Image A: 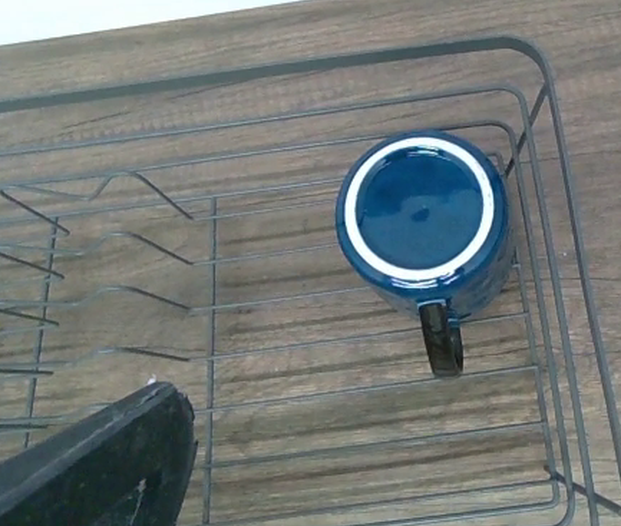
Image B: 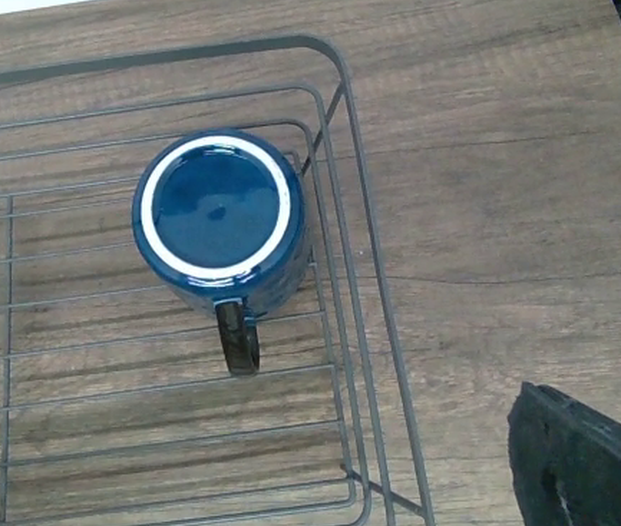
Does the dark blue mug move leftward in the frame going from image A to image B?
yes
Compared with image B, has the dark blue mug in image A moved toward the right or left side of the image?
right
